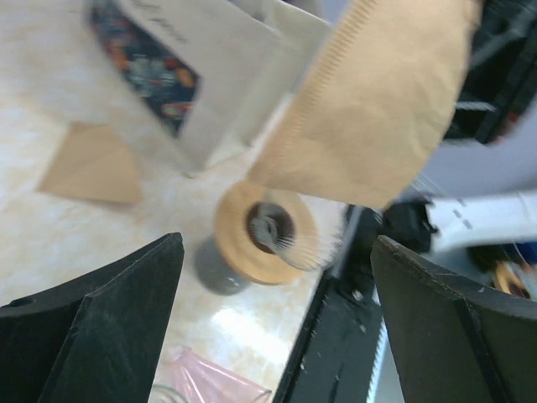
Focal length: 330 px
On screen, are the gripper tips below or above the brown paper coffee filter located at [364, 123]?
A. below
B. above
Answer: A. below
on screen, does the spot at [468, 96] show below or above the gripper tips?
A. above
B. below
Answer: A. above
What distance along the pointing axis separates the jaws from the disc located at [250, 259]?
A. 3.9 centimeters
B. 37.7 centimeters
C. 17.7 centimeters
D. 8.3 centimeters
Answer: D. 8.3 centimeters
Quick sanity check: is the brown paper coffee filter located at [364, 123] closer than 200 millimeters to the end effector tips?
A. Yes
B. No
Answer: A. Yes
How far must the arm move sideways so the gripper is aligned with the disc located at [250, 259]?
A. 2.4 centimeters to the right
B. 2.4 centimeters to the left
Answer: B. 2.4 centimeters to the left
